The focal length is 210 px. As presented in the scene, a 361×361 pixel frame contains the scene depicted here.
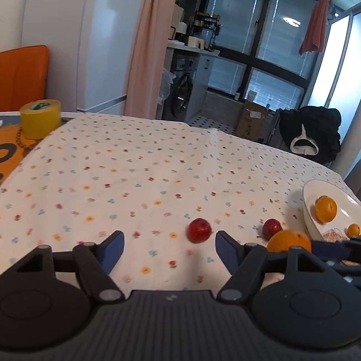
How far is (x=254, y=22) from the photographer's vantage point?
1967 millimetres

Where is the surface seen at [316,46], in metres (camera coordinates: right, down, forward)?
(1.288, -1.259, 1.306)

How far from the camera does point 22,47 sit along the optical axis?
0.61 m

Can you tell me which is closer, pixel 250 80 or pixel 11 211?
pixel 11 211

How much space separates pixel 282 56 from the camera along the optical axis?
206.0 cm

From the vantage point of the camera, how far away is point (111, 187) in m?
0.24

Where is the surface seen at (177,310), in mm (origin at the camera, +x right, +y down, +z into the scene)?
(0, 36, 49)

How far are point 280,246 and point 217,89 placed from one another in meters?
2.84

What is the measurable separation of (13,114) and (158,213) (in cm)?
43.4

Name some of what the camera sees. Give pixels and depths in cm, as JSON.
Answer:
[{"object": "red fruit", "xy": [199, 234], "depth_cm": 20.1}, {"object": "orange chair", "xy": [13, 78], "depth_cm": 62.0}, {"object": "yellow tape roll", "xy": [39, 118], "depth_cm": 27.9}]

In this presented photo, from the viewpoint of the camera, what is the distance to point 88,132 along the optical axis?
334 millimetres

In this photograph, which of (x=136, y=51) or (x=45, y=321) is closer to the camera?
(x=45, y=321)

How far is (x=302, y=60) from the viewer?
6.450ft

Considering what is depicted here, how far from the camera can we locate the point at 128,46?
2.769 ft

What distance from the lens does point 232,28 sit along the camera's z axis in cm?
213.7

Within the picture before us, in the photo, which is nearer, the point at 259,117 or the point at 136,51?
the point at 136,51

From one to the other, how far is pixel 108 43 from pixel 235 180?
0.82 metres

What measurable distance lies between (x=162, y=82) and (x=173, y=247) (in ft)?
4.39
